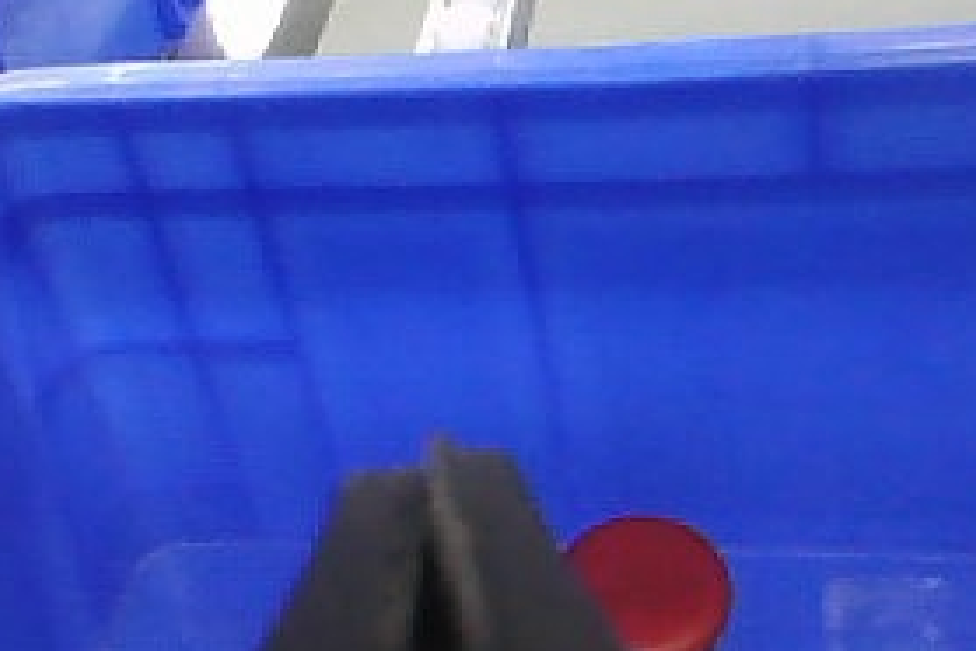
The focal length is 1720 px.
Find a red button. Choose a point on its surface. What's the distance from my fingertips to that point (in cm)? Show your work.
Where the fingertips would meet: at (439, 594), depth ~ 11.7 cm
Red button: at (659, 579), depth ~ 37.6 cm
Ahead = object depth - fingertip depth = 37.6 - 11.7 = 25.9 cm
Right of the fingertips ~ 5.5 cm
Down from the fingertips ~ 6.8 cm
Distance = sqrt(ahead**2 + right**2 + down**2) = sqrt(25.9**2 + 5.5**2 + 6.8**2) = 27.3 cm
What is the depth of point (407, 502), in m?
0.11
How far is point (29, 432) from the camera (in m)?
0.45
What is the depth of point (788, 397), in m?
0.43
